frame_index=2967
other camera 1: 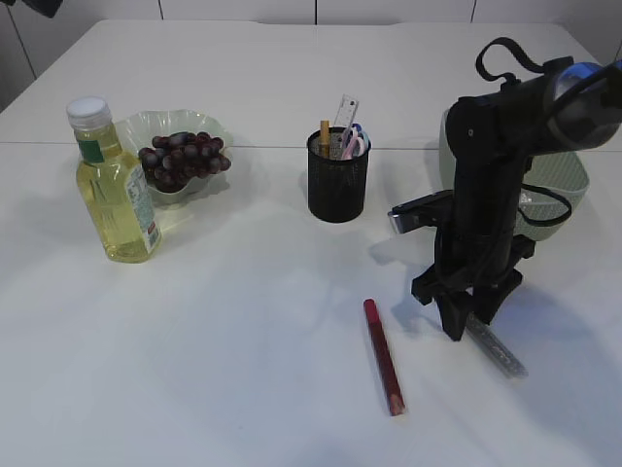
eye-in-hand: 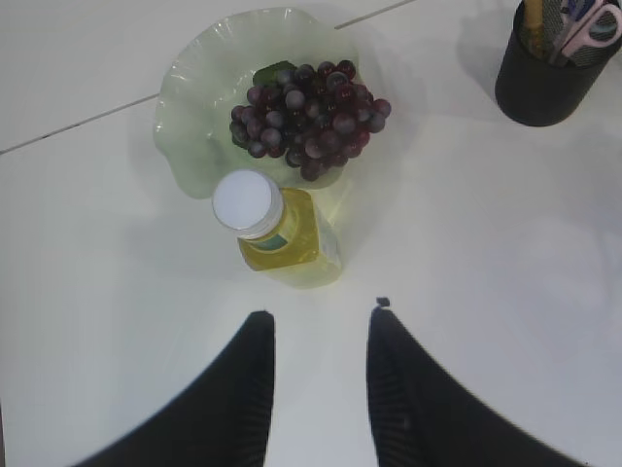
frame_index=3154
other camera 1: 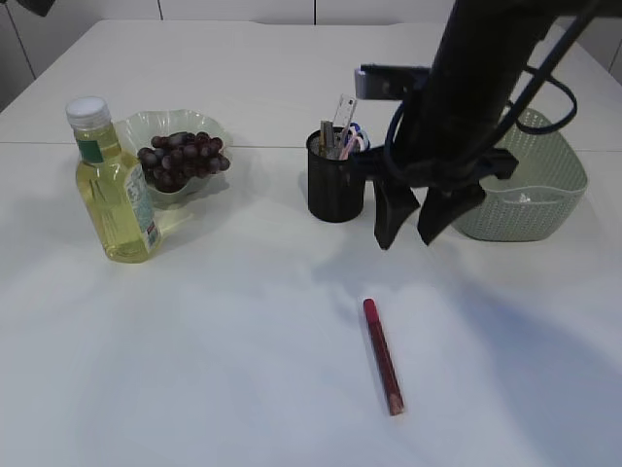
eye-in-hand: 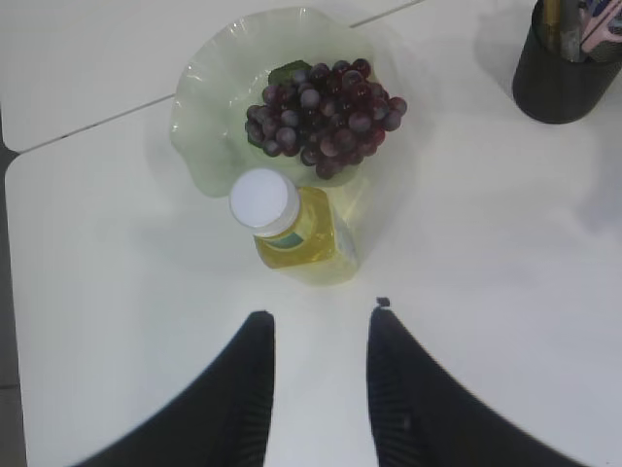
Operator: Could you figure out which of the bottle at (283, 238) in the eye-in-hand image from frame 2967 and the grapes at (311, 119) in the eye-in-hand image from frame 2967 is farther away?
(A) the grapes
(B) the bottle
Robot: A
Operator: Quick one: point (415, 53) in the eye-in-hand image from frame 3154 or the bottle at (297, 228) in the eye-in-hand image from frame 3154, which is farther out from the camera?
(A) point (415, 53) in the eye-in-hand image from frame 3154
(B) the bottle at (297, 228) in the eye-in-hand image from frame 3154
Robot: A
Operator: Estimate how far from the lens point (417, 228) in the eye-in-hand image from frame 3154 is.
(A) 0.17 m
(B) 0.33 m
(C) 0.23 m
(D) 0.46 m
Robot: D
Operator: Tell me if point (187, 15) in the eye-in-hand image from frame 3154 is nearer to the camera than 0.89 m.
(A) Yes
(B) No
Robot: A
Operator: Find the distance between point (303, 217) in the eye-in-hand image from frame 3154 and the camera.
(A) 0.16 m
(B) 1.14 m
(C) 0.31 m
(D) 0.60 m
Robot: C
